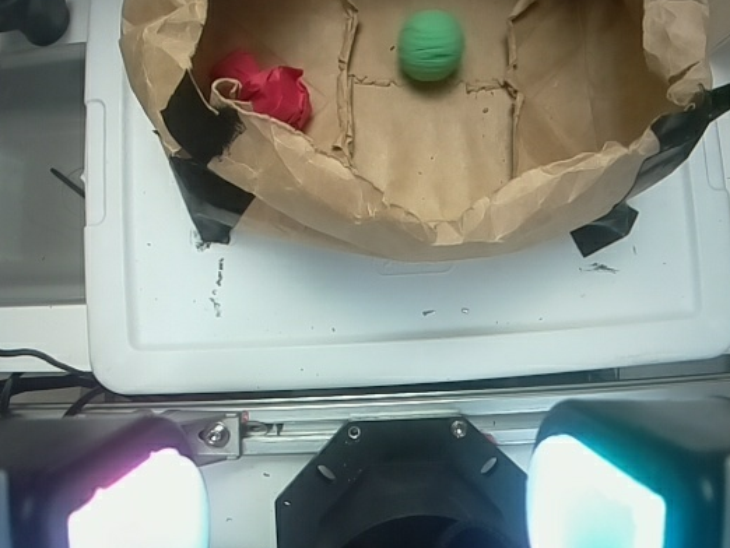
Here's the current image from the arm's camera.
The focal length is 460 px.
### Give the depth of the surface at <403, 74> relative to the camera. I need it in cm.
about 29.4 cm

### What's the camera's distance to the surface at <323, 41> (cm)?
about 29.1 cm

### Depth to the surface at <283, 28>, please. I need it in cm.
about 29.0 cm

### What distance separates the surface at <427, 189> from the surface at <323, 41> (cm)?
about 11.6 cm

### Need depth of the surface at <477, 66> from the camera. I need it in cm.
about 29.4 cm

